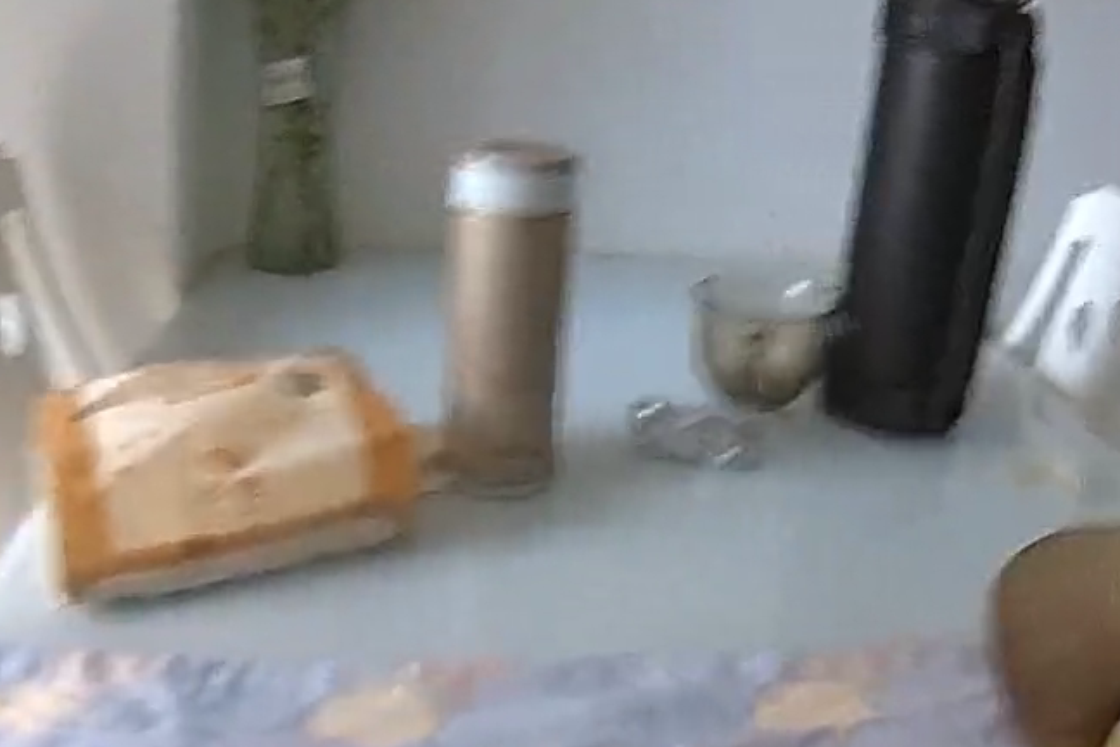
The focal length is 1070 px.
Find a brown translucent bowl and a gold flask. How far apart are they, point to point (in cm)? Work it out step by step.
Brown translucent bowl: at (1088, 588), depth ≈ 50.0 cm
Gold flask: at (507, 313), depth ≈ 56.8 cm
Difference across the image ≈ 33.2 cm
Depth difference = 56.8 - 50.0 = 6.8 cm
Total distance = √(difference across the image² + depth difference²) = √(33.2² + 6.8²) = 33.9 cm
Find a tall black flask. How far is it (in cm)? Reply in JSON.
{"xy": [932, 172], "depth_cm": 67.1}
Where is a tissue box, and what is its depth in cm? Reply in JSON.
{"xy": [232, 469], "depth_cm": 47.9}
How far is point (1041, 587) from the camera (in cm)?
47.9
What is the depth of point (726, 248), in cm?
114.8
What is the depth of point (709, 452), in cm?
69.9
